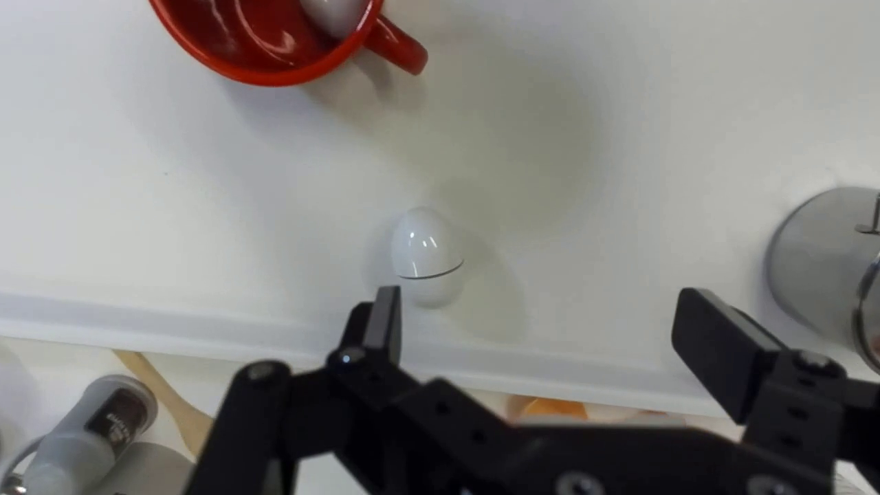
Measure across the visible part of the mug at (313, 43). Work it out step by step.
Actual size: about 9.4 cm
Edges: (177, 43), (419, 43)
Size in the image = 419 - 177 = 242 px
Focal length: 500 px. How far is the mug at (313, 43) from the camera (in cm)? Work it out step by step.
Depth = focal length * actual size / size in the image = 500 * 9.4 / 242 = 19.4 cm
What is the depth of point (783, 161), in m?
0.285
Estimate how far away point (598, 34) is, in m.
0.265
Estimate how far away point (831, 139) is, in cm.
28.2
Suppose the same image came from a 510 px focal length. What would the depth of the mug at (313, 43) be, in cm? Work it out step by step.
Depth = focal length * actual size / size in the image = 510 * 9.4 / 242 = 19.8 cm
